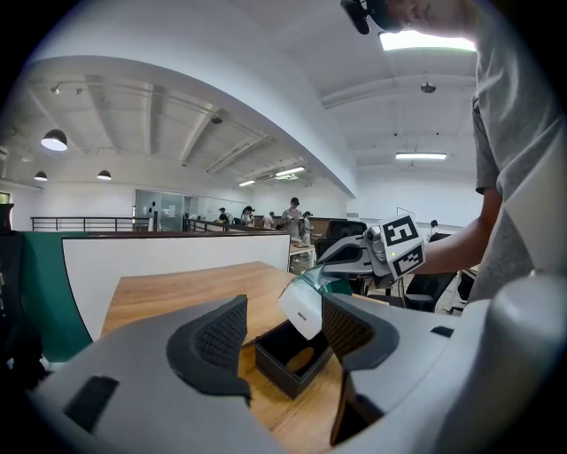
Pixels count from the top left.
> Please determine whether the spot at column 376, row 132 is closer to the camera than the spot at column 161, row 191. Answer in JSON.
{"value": true}
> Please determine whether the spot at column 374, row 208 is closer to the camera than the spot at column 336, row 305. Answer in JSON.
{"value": false}
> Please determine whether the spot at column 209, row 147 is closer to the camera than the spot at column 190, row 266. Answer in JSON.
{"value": false}
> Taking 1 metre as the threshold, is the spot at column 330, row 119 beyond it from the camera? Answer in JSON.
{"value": true}
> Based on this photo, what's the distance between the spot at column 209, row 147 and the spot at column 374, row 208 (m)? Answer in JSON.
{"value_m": 5.96}
